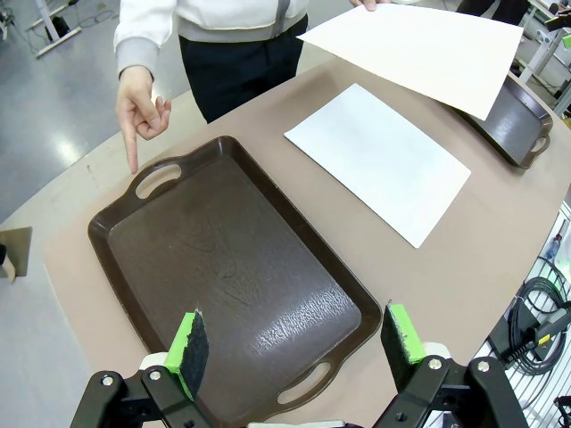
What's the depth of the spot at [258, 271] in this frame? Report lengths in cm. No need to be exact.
I'd estimate 45 cm.
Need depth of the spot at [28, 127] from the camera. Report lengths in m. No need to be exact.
Around 1.71 m.
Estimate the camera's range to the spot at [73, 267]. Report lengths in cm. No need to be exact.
I'd estimate 45 cm.
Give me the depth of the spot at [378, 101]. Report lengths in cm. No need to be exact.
Approximately 61 cm.
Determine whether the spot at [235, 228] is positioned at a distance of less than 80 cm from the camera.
yes
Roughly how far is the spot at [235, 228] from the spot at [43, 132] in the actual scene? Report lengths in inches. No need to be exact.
That's roughly 81 in.
